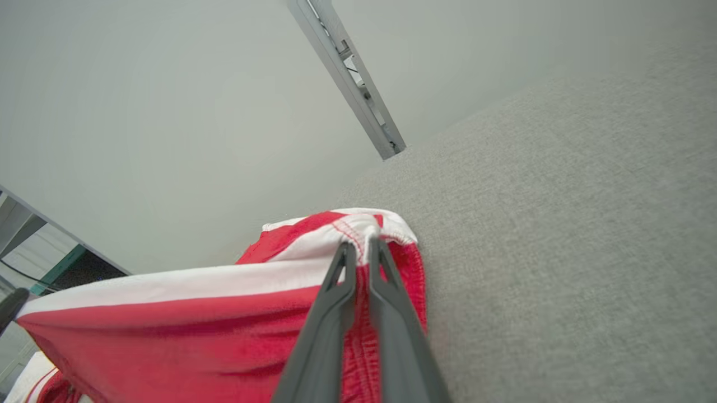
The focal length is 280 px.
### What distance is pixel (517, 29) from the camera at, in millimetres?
The depth is 500 mm.

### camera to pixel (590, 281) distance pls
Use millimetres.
Depth: 134 mm.

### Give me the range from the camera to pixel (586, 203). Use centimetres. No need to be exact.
It's 16 cm away.

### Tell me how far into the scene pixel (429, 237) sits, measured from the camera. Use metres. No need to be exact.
Estimated at 0.21 m.

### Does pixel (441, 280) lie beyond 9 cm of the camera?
yes

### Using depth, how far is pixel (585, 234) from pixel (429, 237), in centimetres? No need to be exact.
Somewhere around 10 cm.

